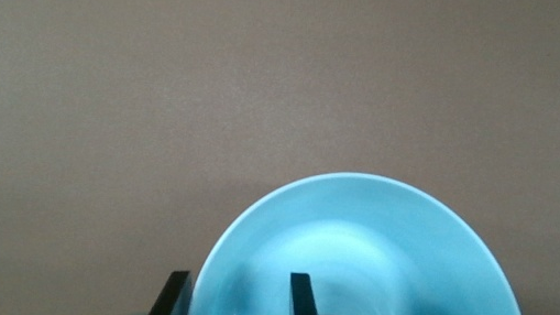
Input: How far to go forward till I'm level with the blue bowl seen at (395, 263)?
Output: Roughly 3.1 cm
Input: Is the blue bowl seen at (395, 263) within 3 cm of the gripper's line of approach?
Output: No
